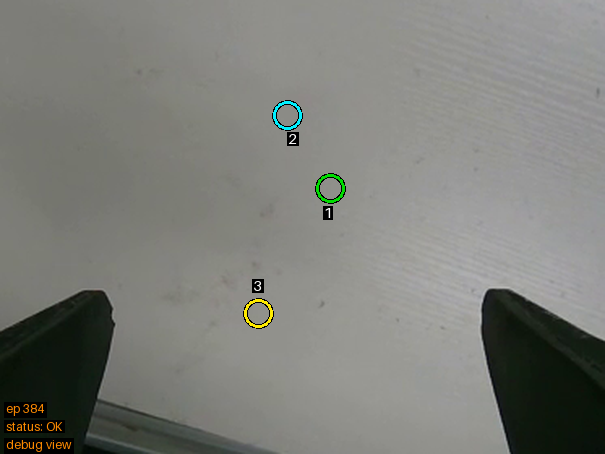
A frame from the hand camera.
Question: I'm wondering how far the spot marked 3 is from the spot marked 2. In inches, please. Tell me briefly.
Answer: Close to 4.7 in.

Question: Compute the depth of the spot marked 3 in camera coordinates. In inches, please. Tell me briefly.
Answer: Looks like 14.6 in.

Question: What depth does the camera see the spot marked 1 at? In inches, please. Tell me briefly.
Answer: Somewhere near 13.3 in.

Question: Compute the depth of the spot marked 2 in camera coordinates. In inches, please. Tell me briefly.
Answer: Maybe 12.8 in.

